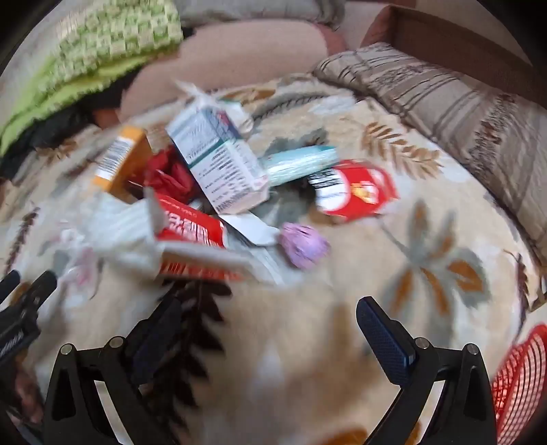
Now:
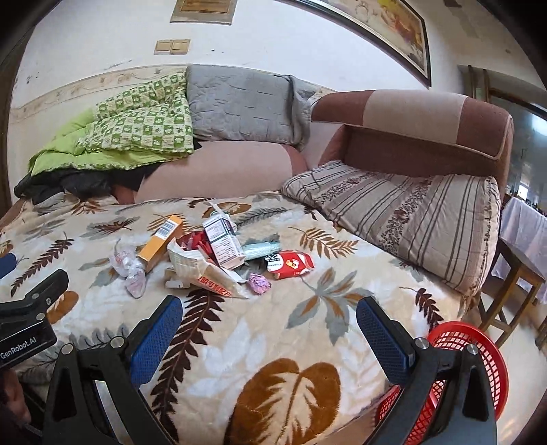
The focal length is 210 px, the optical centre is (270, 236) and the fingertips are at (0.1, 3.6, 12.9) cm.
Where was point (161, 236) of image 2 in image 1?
[103, 173]
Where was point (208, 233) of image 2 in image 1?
[181, 146]
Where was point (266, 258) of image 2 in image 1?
[313, 181]
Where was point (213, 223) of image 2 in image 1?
[188, 124]
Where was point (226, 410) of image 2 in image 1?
out of view
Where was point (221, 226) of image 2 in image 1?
[206, 125]
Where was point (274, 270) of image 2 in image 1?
[330, 210]
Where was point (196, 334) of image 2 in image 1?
[179, 385]
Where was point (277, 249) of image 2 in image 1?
[332, 159]
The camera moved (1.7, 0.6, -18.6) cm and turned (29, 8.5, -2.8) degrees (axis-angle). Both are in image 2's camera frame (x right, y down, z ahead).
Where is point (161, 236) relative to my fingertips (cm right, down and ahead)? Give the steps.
In image 1: (103, 173)
Lens distortion: too large to triangulate
Depth by eye ≈ 30.9 cm
Right of the camera ≈ -17.7 cm
Down from the camera ≈ 0.0 cm
From the fingertips = (right, down, depth) - fingertips = (-17.7, 0.0, 30.9) - (0.1, 3.6, 12.9) = (-17.8, -3.6, 18.0) cm
Between the fingers? no
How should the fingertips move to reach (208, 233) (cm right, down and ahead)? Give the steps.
In image 1: (181, 146)
Lens distortion: noticeable, but triangulation still works here
Without the rotation = (181, 146) rotated by (-29, -8.5, 2.8) degrees = (153, 250)
Parallax in x = 153 - 208 = -55 px
Pixels from centre = 153 - 270 = -117 px
Depth = (focal length * move right - pixels from centre * move ahead) / parallax = (210 * 1.7 - (-117) * (-18.6)) / (-55) = (357 - 2176.2) / (-55) = -1819.2 / (-55) = 33.1 cm
Right of the camera ≈ -10.0 cm
Down from the camera ≈ -0.5 cm
From the fingertips = (right, down, depth) - fingertips = (-10.0, -0.5, 33.1) - (0.1, 3.6, 12.9) = (-10.1, -4.1, 20.2) cm
Between the fingers? no
